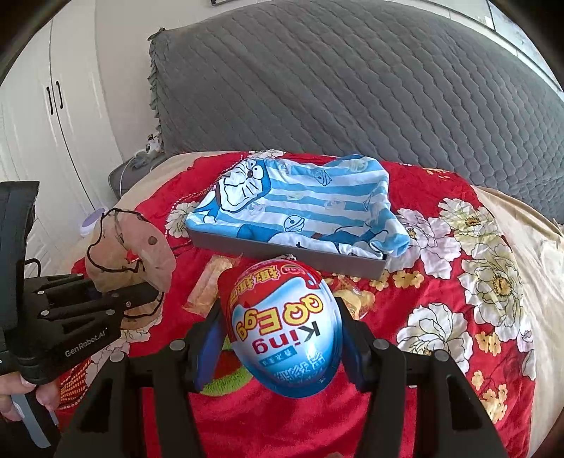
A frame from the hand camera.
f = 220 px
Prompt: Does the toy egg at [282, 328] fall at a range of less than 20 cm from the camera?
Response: yes

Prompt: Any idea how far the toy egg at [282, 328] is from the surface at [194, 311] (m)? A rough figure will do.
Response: 0.21 m

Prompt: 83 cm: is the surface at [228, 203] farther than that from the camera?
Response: no

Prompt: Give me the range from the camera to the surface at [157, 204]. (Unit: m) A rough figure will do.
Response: 0.42 m

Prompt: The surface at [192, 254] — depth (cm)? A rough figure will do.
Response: 34 cm

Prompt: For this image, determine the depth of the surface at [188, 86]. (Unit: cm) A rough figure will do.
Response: 57 cm

